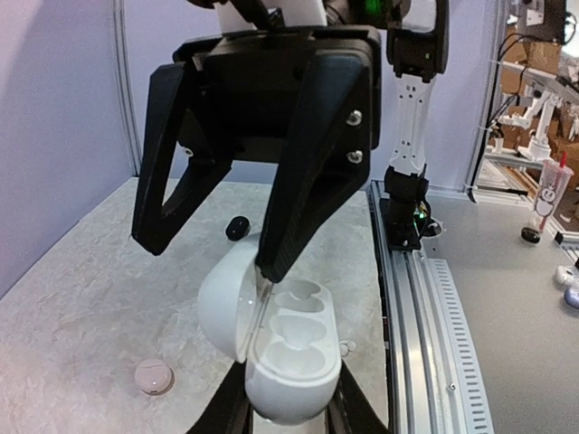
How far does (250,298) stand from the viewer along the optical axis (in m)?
0.083

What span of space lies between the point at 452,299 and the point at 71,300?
66.4 centimetres

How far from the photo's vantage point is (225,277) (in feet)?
0.275

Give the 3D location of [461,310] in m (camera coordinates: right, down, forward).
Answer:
(0.289, 0.161, 0.436)

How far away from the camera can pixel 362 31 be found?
0.357 ft

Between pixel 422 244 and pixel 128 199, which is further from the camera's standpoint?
pixel 128 199

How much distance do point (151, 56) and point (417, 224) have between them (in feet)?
2.733

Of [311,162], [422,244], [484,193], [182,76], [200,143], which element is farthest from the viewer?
[484,193]

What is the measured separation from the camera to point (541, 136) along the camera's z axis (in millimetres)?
979

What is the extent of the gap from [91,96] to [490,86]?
1.044 metres

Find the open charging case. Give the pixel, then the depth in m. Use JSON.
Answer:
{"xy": [289, 356], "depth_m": 0.070}

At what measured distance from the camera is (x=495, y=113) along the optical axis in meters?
0.653

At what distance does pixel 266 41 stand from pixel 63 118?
0.726m

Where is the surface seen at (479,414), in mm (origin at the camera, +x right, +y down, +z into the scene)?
(244, 255, 278)

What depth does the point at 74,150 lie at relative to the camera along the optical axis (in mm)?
641

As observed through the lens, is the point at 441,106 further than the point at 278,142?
Yes

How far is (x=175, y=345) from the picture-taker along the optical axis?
389 mm

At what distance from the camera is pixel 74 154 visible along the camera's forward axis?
2.106 feet
